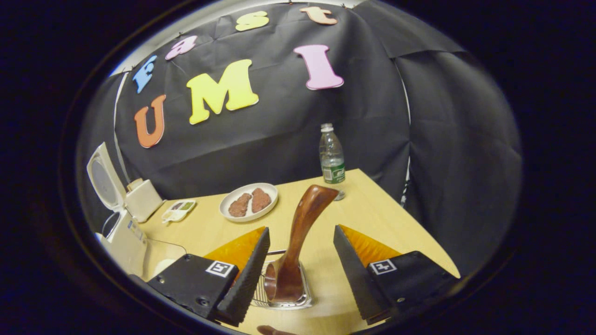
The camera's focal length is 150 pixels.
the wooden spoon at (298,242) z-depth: 12.7 cm
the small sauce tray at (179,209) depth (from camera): 44.0 cm
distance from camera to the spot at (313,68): 49.3 cm
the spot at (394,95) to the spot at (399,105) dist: 6.7 cm
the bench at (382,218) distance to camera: 28.1 cm
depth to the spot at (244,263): 7.8 cm
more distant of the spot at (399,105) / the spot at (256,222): the spot at (399,105)
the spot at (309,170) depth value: 66.1 cm
